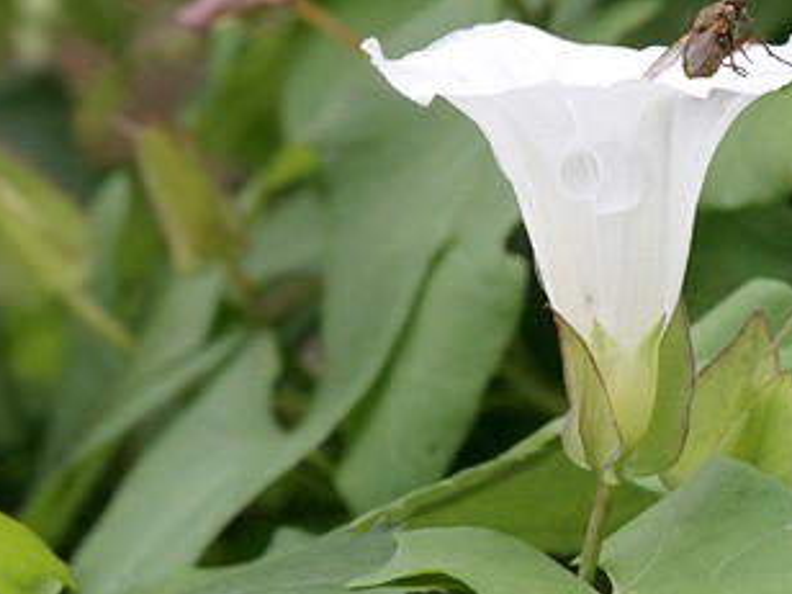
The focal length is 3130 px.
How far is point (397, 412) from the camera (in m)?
0.505
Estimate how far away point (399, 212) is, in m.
0.541
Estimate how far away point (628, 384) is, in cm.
38.7
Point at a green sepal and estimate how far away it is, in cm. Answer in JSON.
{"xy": [667, 399], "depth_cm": 39.0}
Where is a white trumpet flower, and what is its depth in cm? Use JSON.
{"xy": [603, 171], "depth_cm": 38.0}
